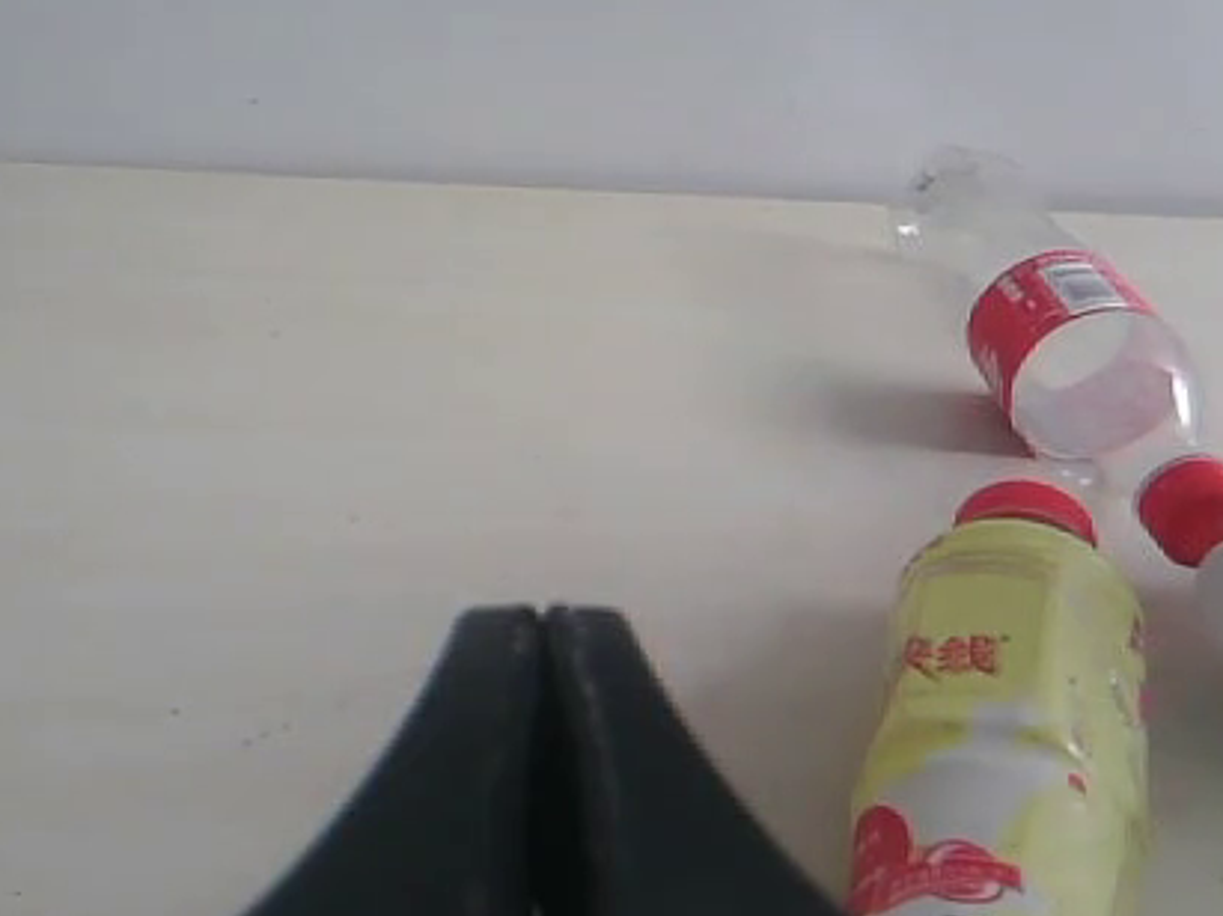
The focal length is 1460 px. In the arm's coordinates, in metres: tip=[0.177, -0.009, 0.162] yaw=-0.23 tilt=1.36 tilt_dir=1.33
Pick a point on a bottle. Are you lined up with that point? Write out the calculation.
Bottle: at (1090, 376)
Spot straight below the gripper: below the picture
Offset right in the picture ≈ 0.197 m
Offset up in the picture ≈ 0.322 m
Picture right, in the arm's axes = (cos(yaw), sin(yaw)) = (cos(-0.23), sin(-0.23)) = (0.974, -0.228)
Picture up, in the arm's axes = (-sin(yaw), cos(yaw)) = (0.228, 0.974)
Move = offset right × picture right + offset up × picture up = 0.197 × (0.974, -0.228) + 0.322 × (0.228, 0.974) = (0.265, 0.269) m
New position = tip + move = (0.177, -0.009) + (0.265, 0.269) = (0.442, 0.260) m
Distance to move = √(0.265² + 0.269²) = 0.378 m
Lined up (within 0.02 m)? 0.378 ≥ 0.02, so no
